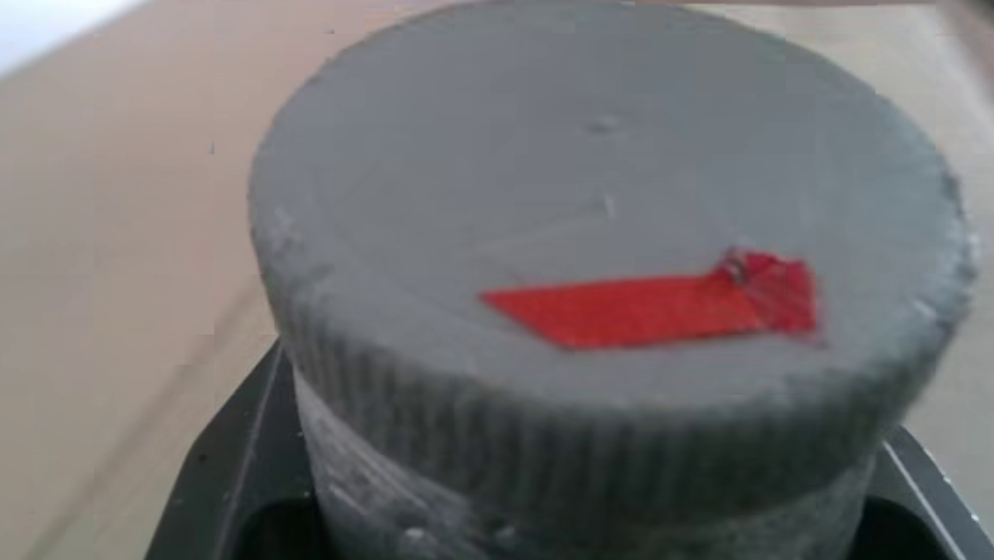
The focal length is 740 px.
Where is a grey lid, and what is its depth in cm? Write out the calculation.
Location: (532, 140)
Edge pixels: (251, 236), (968, 278)
Size in the image = sqrt((968 - 251)^2 + (278 - 236)^2) = 718 px
Actual size: about 5.3 cm
Depth = focal length * actual size / size in the image = 740 * 5.3 / 718 = 5.5 cm
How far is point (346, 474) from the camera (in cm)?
5.6
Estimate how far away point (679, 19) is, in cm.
6.7
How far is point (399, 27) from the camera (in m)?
0.067
